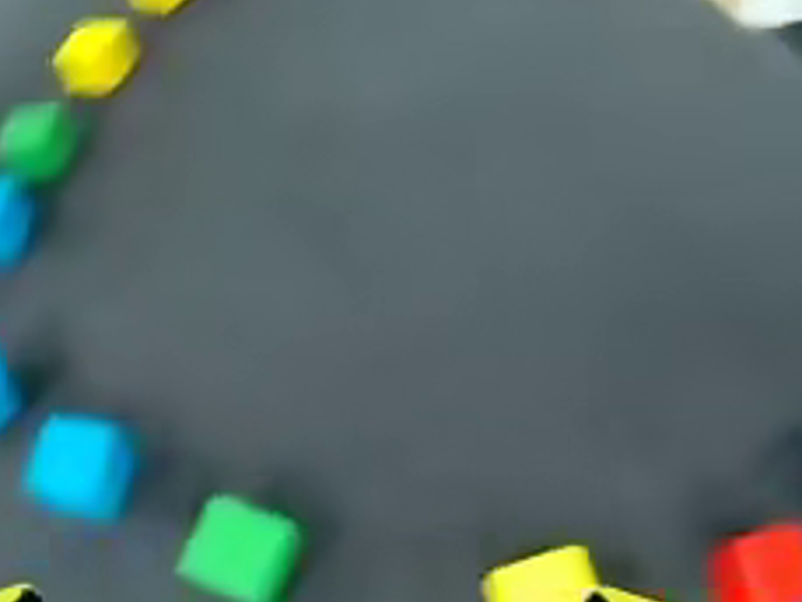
<question>From the camera's view, to catch the green cube near (239, 554) before it topples sideways into the blue cube near (85, 453), put the support on its left or right side?
(a) right (b) left</question>
<answer>(b)</answer>
<question>Taking the top-left corner as the origin, which would have the minimum y pixel coordinate, the green cube near (239, 554) or the blue cube near (85, 453)?
(a) the green cube (b) the blue cube</question>
<answer>(b)</answer>
<question>Reading the image from its top edge downward, does the small red cube near (761, 572) come before the blue cube near (85, 453)?
(a) yes (b) no</question>
<answer>(b)</answer>
<question>If a text caption were centered exactly between the green cube near (239, 554) and the small red cube near (761, 572), on which side of the caption would the green cube near (239, 554) be: right or left?
(a) right (b) left</question>
<answer>(b)</answer>
<question>If a pointer moved straight across the picture from right to left, would it pass the small red cube near (761, 572) before the blue cube near (85, 453)?
(a) yes (b) no</question>
<answer>(a)</answer>
